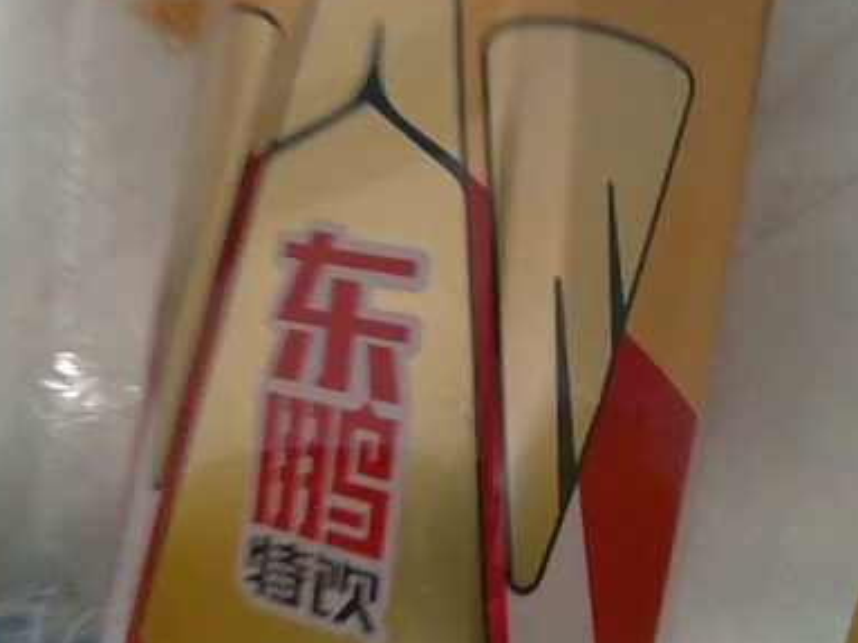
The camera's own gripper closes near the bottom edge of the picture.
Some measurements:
In its own camera frame, must the tool tip rise or drop to point straight at the gold-and-red bottle at (449, 319)?
up
